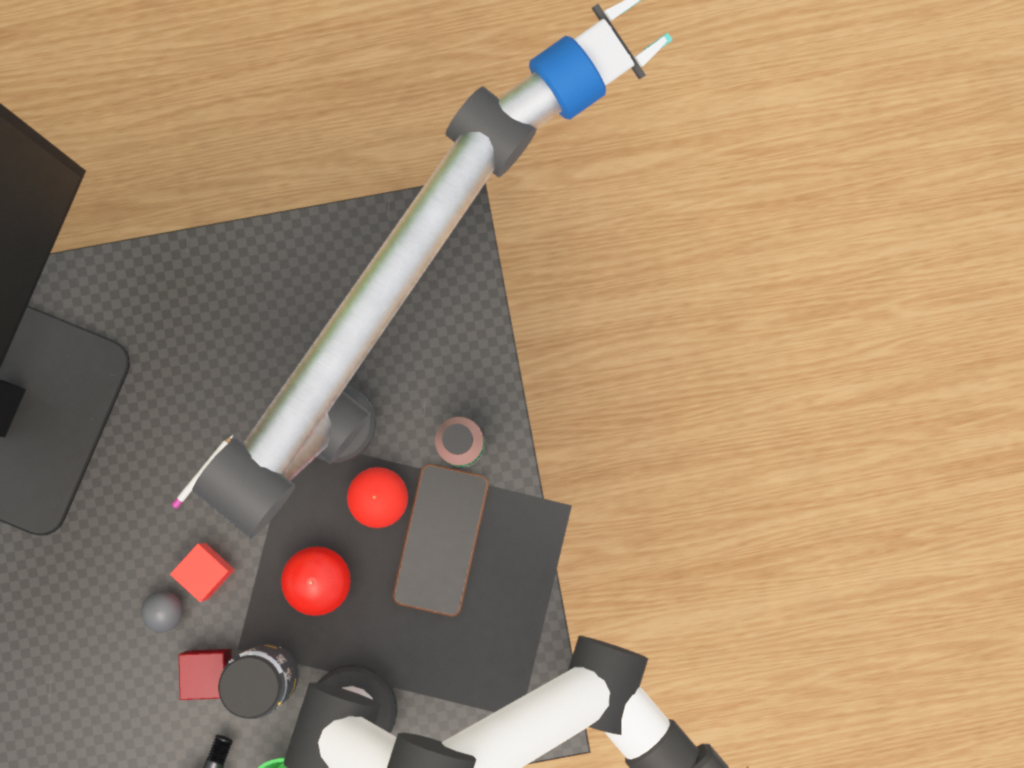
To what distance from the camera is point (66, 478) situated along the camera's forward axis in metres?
1.711

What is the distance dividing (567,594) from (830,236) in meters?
0.684

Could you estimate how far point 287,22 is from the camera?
2544 mm

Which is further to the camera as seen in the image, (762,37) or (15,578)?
(762,37)

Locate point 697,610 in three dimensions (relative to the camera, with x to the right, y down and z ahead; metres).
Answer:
(0.282, 0.344, 2.471)

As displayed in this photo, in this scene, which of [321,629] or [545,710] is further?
[321,629]

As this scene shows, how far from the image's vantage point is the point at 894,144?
8.285 ft

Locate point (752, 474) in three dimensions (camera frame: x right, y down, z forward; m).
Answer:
(0.367, 0.138, 2.486)

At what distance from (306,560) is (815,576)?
1.065m

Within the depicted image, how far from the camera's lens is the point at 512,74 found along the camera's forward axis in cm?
253.6

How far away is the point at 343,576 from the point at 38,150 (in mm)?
519

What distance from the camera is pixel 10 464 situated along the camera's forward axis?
171.2 cm

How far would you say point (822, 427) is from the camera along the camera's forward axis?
2491 millimetres

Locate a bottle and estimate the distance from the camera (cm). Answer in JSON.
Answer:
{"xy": [460, 442], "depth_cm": 158.7}

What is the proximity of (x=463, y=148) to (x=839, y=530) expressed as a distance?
1128mm

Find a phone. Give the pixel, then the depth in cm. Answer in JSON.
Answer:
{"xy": [440, 540], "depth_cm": 170.5}

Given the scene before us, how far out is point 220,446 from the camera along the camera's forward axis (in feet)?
5.630

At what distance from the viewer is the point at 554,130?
252.9cm

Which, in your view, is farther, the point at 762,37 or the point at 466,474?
the point at 762,37
